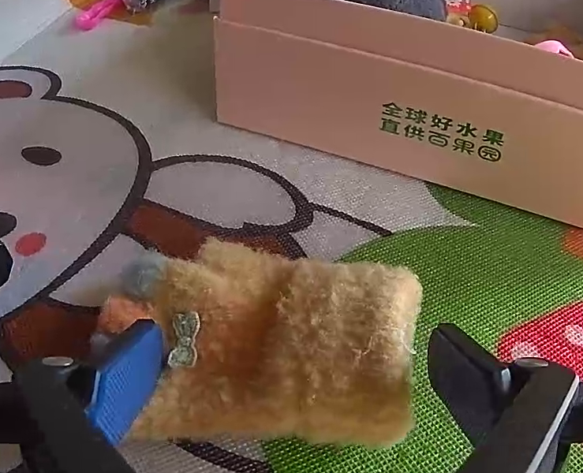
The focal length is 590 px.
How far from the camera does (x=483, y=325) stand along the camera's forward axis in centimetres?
18.3

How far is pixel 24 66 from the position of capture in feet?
0.998

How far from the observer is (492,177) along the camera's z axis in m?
0.216

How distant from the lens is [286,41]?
217 millimetres

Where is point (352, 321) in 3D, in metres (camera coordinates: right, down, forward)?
(0.015, 0.021, 0.147)

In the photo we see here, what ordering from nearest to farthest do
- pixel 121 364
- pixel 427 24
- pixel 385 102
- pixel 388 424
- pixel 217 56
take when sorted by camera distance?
pixel 121 364, pixel 388 424, pixel 427 24, pixel 385 102, pixel 217 56

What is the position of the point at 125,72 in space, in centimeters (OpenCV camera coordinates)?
(-9.0, -8.8, 29.9)

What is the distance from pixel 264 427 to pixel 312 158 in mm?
130

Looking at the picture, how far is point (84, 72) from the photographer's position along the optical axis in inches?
11.72

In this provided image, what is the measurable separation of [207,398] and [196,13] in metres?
0.286

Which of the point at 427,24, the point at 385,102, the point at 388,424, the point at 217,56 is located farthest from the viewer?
the point at 217,56

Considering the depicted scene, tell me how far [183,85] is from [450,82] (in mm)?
144

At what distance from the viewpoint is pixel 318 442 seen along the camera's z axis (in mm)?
144

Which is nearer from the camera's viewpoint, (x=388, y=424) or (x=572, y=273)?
(x=388, y=424)

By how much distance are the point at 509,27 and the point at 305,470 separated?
1.015 ft

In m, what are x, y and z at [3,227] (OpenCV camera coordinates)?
(-0.112, -0.002, 0.209)

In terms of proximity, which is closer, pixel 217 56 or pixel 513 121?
pixel 513 121

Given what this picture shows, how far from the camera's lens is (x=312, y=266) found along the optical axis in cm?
16.1

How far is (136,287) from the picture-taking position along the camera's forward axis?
189mm

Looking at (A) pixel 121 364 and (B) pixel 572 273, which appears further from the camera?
(B) pixel 572 273

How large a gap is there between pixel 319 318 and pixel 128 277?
7.7 cm

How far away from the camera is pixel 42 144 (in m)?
0.249

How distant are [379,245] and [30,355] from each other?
0.408 feet
